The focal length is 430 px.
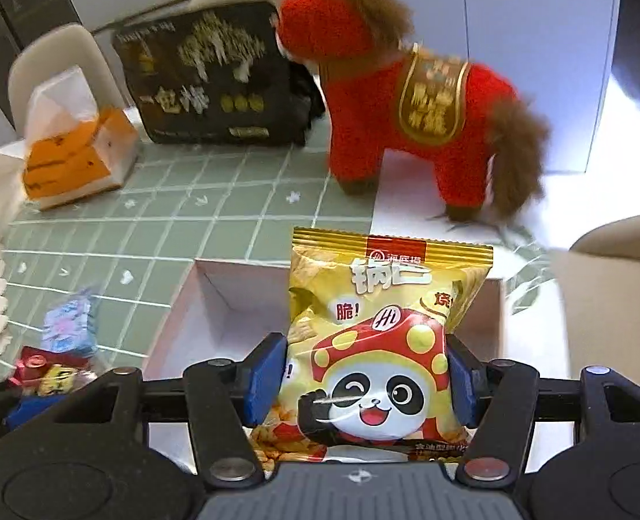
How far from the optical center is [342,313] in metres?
0.142

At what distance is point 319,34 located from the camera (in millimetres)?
289

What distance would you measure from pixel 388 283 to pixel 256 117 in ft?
1.042

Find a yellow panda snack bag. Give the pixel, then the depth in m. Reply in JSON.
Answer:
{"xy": [384, 340], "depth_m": 0.123}

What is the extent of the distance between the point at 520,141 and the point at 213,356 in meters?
0.265

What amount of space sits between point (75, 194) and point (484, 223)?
0.460m

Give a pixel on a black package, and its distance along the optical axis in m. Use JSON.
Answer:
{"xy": [217, 81], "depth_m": 0.406}

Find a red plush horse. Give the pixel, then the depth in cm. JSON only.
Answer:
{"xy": [412, 104], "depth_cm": 29.1}

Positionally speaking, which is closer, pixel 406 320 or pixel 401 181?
pixel 406 320

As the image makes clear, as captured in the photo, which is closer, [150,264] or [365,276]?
[365,276]

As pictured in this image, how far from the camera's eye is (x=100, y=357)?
331mm

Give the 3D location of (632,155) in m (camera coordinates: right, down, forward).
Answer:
(1.163, -0.385, 1.273)

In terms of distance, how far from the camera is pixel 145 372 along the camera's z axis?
23.2 cm

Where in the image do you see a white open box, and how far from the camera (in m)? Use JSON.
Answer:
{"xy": [217, 294], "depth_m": 0.301}

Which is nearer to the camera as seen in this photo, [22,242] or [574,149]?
[22,242]

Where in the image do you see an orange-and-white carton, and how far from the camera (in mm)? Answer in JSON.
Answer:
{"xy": [71, 155], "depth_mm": 438}

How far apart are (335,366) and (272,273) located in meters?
0.141

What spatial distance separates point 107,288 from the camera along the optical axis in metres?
0.378

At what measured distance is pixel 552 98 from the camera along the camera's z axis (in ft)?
3.547

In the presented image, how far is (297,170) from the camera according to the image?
0.408 meters

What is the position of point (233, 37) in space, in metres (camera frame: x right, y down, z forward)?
(-0.086, -0.208, 0.364)

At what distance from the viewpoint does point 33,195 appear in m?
0.472
